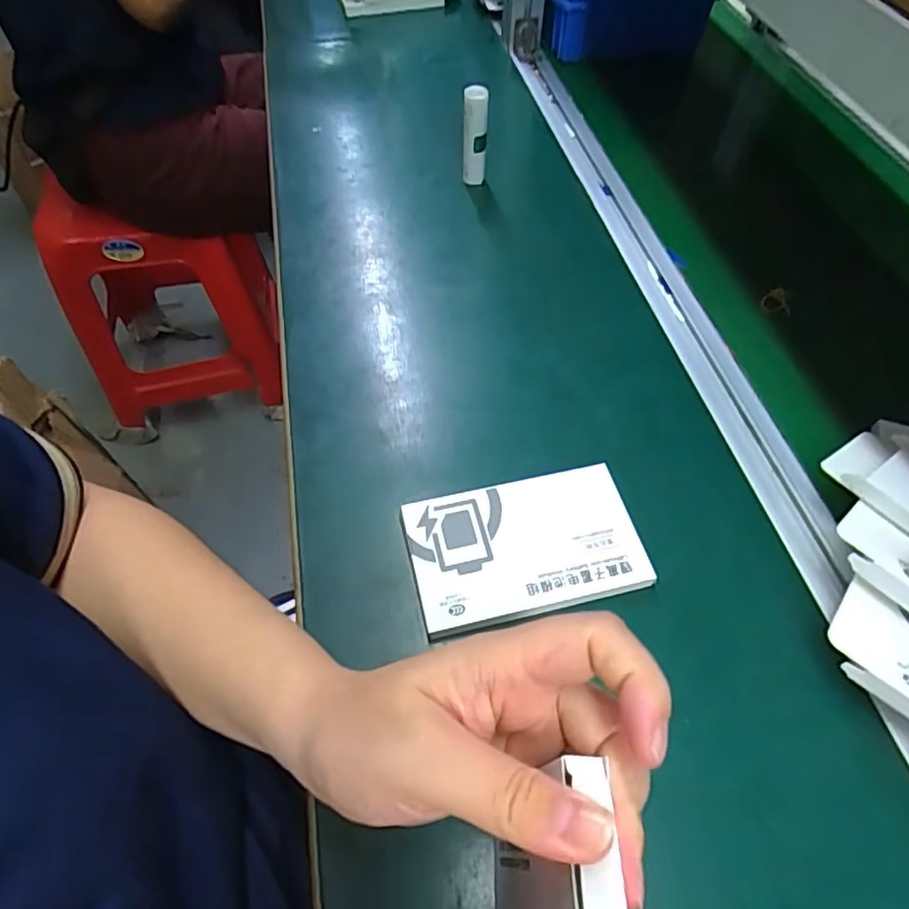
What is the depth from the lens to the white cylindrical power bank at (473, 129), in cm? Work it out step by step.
Opposite edges: (477, 84), (473, 186)
True size across the line of sight ≈ 9.6 cm
Size in the image = √((477 - 473)² + (186 - 84)²) = 102 px
Focal length ≈ 580 px
Distance = focal length × true size / size in the image = 580 × 9.6 / 102 = 54.6 cm
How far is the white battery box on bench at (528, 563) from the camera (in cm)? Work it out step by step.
Opposite edges: (412, 574), (631, 520)
True size across the line of sight ≈ 13.6 cm
Size in the image = √((631 - 412)² + (574 - 520)²) = 226 px
Distance = focal length × true size / size in the image = 580 × 13.6 / 226 = 34.9 cm
